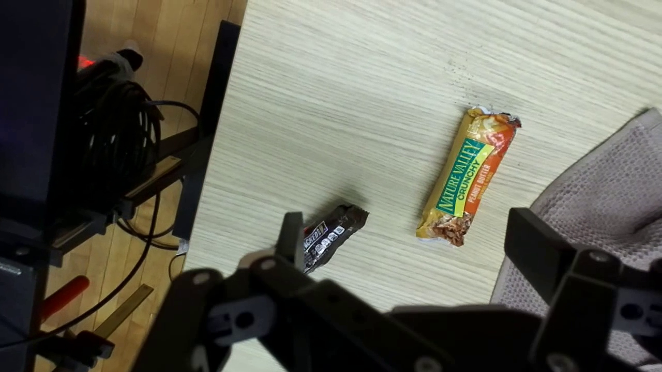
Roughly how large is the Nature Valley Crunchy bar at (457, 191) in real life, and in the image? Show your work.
Physical span ≈ 12.0 cm
Opposite edges: (434, 239), (495, 114)
Apparent span = √((495 − 434)² + (239 − 114)²) = 139 px
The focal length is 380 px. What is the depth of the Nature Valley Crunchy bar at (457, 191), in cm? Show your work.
Distance = focal length × physical span ÷ apparent span = 380 × 12.0 ÷ 139 = 32.8 cm
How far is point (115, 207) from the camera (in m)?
0.368
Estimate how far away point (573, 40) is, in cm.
30.7
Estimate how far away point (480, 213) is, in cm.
35.5
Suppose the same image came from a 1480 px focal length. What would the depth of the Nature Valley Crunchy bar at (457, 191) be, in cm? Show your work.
Distance = focal length × physical span ÷ apparent span = 1480 × 12.0 ÷ 139 = 127.8 cm
